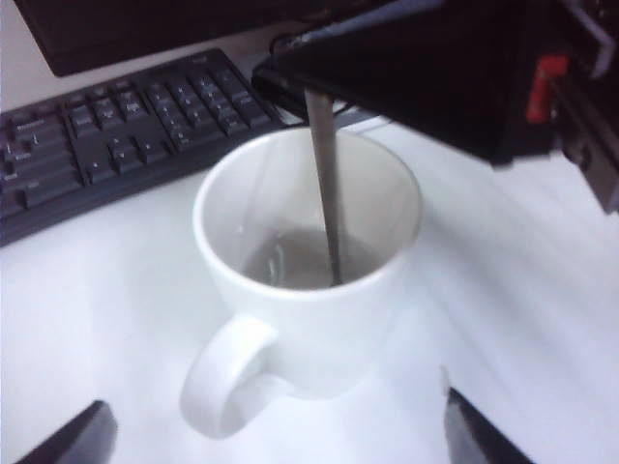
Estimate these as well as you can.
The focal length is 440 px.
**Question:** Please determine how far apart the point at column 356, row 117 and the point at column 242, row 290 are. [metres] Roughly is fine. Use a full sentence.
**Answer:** Measured point to point, the point at column 356, row 117 and the point at column 242, row 290 are 0.27 m apart.

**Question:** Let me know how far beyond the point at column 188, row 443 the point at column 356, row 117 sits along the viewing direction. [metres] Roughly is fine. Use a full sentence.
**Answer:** Depth-wise, the point at column 356, row 117 exceeds the point at column 188, row 443 by 0.16 m.

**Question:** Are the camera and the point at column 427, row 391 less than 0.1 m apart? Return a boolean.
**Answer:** False

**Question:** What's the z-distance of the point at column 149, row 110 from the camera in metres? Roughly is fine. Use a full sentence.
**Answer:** From the viewpoint of this photo, the point at column 149, row 110 is 0.36 m away.

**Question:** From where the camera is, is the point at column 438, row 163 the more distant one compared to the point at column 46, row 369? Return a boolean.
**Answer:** True

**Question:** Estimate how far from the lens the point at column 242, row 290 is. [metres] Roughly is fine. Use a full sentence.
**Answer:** The distance from the camera to the point at column 242, row 290 is 0.14 m.

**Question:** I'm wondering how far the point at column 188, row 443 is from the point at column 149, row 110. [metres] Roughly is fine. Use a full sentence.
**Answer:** Between the point at column 149, row 110 and the point at column 188, row 443, the distance is 0.26 m.

